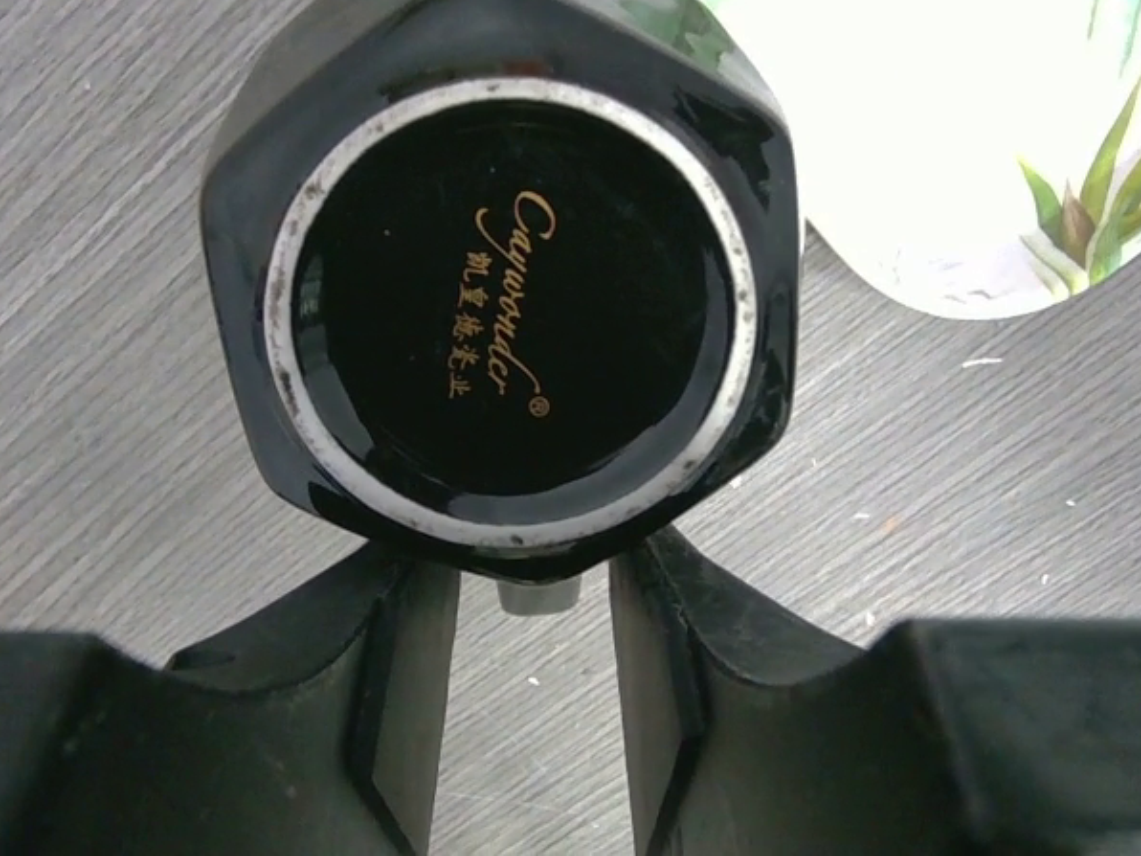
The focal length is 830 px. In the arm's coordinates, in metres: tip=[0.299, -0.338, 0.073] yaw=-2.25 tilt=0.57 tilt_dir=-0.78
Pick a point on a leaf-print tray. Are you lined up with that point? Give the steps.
Leaf-print tray: pixel (1032, 85)
Where the gripper would land: (520, 408)
Offset right in the picture ≈ 0.110 m
Offset up in the picture ≈ 0.074 m
Picture right, in the arm's axes = (cos(yaw), sin(yaw)) = (cos(-2.25), sin(-2.25)) = (-0.628, -0.778)
Picture up, in the arm's axes = (-sin(yaw), cos(yaw)) = (0.778, -0.628)
Move = offset right × picture right + offset up × picture up = 0.110 × (-0.628, -0.778) + 0.074 × (0.778, -0.628) = (-0.012, -0.132) m
Target = tip + move = (0.299, -0.338) + (-0.012, -0.132) = (0.287, -0.470) m
Distance to move = √((-0.012)² + (-0.132)²) = 0.133 m
Lined up (within 0.02 m)? 0.133 ≥ 0.02, so no
